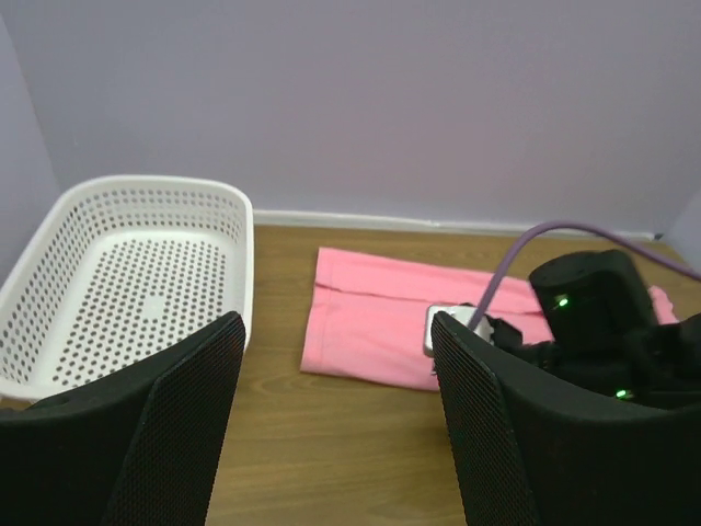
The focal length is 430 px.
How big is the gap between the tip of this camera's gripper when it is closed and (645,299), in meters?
0.252

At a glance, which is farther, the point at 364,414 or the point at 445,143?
the point at 445,143

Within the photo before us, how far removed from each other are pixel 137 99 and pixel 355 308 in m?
0.429

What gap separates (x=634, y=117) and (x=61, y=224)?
0.909 meters

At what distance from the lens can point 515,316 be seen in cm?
64.6

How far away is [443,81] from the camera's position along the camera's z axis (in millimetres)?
655

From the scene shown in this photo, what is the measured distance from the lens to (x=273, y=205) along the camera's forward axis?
755mm

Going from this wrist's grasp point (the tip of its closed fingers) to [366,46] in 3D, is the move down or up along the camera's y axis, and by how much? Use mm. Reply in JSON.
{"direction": "up", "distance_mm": 332}

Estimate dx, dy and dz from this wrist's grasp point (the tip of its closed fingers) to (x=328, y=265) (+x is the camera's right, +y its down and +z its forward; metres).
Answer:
(-0.033, -0.022, 0.503)

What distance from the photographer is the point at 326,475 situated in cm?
42.2

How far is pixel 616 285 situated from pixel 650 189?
739 millimetres

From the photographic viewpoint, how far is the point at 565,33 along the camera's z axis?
632 millimetres

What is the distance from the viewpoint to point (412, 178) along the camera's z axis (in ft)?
2.497

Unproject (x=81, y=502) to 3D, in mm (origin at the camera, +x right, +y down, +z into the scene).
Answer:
(-42, 36, 66)

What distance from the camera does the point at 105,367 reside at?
467mm

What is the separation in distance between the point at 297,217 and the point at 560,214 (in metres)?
0.535

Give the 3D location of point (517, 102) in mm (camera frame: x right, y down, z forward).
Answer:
(268, -273, 696)

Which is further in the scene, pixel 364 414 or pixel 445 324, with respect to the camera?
pixel 364 414

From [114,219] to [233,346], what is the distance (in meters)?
0.574

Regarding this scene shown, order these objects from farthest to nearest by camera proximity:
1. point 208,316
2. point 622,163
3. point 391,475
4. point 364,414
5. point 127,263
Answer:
point 622,163
point 127,263
point 208,316
point 364,414
point 391,475

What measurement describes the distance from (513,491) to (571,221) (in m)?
0.918

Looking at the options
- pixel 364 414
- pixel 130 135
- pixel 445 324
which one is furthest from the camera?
pixel 130 135

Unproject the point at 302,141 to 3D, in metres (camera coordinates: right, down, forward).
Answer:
(-0.082, -0.204, 0.686)

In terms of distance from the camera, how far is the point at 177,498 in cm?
9.6

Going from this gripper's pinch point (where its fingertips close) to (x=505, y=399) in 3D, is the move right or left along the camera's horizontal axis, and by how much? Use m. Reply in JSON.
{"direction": "right", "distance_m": 0.035}

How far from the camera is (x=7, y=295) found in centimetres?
41.9
